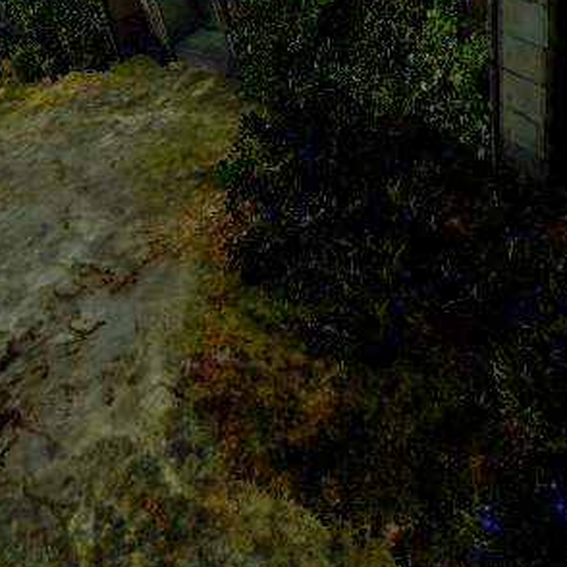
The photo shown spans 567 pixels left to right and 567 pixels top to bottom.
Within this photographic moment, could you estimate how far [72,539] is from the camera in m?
5.04

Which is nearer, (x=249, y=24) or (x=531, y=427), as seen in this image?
(x=531, y=427)

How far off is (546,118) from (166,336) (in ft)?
13.0

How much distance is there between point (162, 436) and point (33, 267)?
3.22 meters

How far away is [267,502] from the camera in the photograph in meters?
4.88

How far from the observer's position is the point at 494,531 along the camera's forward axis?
444cm

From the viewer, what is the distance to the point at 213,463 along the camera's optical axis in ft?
17.0

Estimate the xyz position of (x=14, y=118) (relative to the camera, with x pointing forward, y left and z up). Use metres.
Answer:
(10.61, 5.02, 3.05)

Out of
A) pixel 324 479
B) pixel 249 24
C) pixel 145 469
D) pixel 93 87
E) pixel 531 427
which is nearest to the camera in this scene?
pixel 531 427

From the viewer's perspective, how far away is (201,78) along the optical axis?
32.8 ft

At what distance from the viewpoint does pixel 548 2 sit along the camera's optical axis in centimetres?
478

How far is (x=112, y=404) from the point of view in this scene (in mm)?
5777

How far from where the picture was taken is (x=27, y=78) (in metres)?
11.5

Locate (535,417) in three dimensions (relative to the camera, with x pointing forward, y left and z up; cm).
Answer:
(483, -169, -85)

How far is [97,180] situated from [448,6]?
5.05 m

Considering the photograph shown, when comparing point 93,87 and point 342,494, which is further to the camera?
point 93,87

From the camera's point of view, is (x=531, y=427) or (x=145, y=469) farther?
(x=145, y=469)

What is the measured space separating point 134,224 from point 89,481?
10.4 ft

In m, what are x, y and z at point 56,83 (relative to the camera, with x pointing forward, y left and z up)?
(11.19, 4.46, 3.91)

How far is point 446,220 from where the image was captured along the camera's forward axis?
242 inches

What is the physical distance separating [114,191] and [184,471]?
13.8 feet

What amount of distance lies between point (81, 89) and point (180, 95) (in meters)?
2.33

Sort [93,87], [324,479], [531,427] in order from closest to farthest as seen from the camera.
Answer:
[531,427] → [324,479] → [93,87]
